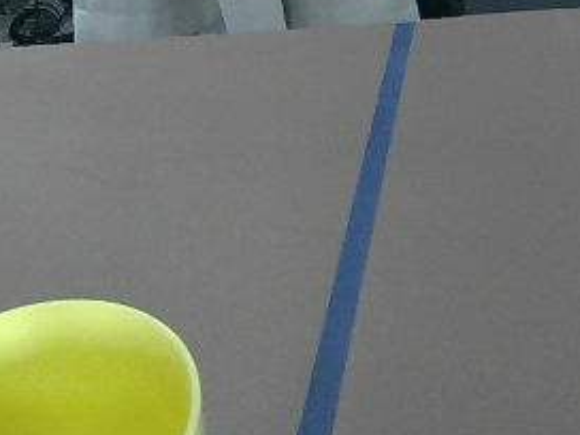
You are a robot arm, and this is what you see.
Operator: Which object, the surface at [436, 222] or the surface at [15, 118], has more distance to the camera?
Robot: The surface at [15, 118].
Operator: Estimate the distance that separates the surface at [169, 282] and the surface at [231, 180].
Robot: 2.8 inches.
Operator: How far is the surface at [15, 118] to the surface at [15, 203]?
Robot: 3.3 inches.
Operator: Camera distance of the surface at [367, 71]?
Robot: 19.5 inches.
